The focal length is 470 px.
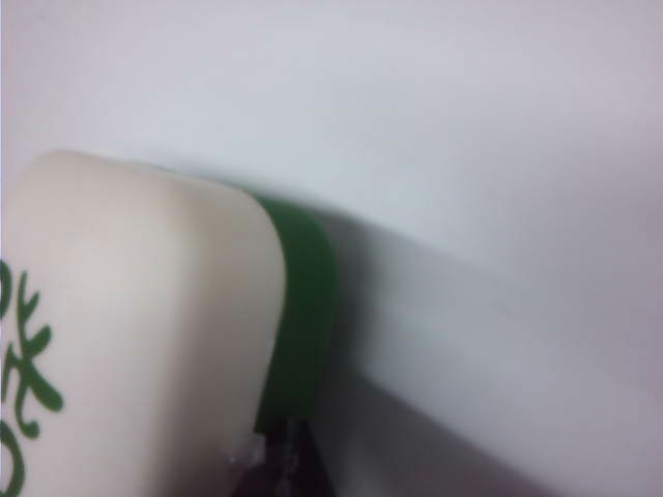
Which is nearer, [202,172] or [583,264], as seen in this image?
[583,264]

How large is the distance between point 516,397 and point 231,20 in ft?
0.452

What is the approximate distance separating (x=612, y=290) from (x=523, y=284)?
1.7 centimetres

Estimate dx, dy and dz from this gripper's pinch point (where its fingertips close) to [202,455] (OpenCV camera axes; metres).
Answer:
(-0.014, -0.001, -0.014)

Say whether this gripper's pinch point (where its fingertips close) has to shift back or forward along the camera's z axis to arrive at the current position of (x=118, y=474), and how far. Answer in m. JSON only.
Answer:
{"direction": "back", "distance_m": 0.018}

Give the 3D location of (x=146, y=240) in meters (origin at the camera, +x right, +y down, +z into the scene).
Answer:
(-0.032, -0.001, 0.079)

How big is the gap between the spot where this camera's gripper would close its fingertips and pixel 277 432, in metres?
0.005

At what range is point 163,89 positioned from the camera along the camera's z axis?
0.168 m

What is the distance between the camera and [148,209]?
82 millimetres

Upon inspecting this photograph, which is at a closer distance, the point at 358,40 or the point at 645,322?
the point at 645,322

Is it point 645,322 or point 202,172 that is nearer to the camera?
point 645,322

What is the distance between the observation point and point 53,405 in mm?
83

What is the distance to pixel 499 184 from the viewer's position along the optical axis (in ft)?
0.359

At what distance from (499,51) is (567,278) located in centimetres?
5.4

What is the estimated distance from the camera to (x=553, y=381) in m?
0.103

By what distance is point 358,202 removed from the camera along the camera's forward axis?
12.8 centimetres

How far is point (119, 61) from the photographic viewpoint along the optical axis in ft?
0.592

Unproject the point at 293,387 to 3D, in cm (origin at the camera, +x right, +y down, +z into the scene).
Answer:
(-1.0, 3.1, 10.3)

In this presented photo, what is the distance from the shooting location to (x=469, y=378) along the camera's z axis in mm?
112

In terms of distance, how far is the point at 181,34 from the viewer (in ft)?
0.536

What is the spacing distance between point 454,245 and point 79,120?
0.163 metres

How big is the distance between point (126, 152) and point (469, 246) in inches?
5.21

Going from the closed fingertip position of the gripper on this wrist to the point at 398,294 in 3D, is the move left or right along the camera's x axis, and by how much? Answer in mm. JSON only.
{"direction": "right", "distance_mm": 25}

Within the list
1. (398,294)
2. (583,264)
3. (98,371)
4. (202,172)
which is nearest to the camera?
(98,371)

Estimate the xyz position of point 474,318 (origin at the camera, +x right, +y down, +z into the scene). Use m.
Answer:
(0.033, 0.017, 0.112)

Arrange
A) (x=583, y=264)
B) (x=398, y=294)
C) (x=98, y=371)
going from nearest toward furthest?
(x=98, y=371) < (x=583, y=264) < (x=398, y=294)

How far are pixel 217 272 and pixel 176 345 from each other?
0.53 inches
